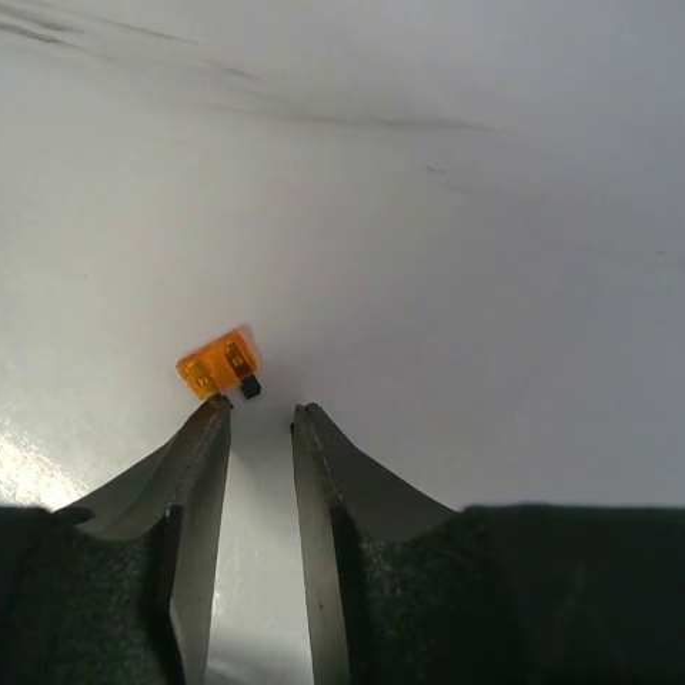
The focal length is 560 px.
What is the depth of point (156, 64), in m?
0.134
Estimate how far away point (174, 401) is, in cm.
15.1
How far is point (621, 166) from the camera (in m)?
0.143
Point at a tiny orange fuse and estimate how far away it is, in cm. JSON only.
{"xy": [224, 364], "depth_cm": 14.8}
